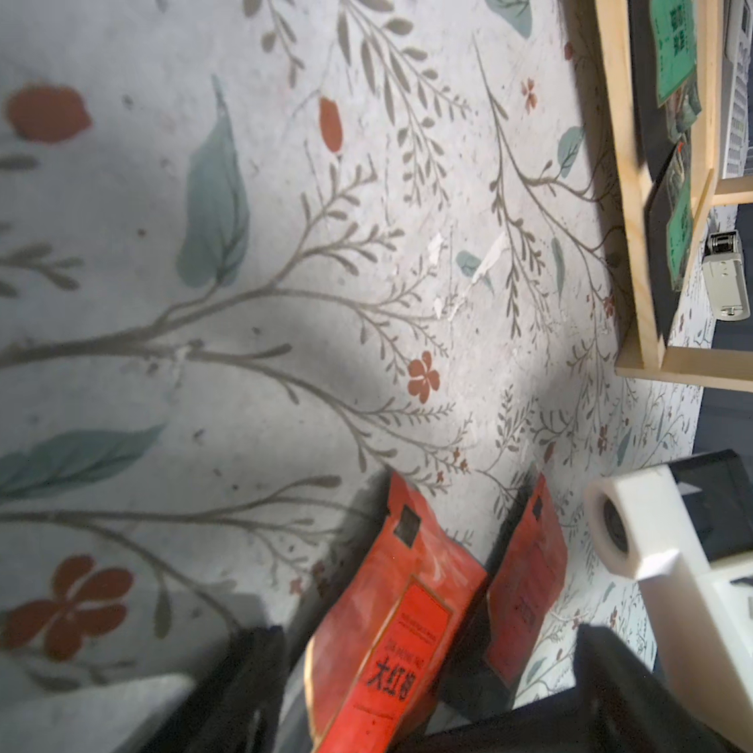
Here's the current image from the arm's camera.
**Question:** how far should the hand go to the side and up or down to be in front of the red-orange label @ (383,693)
**Answer:** left by 1.2 cm and down by 3.8 cm

**Question:** Please tell me the depth of the red-orange label @ (383,693) as seen from the camera.
**Answer:** 12.5 cm

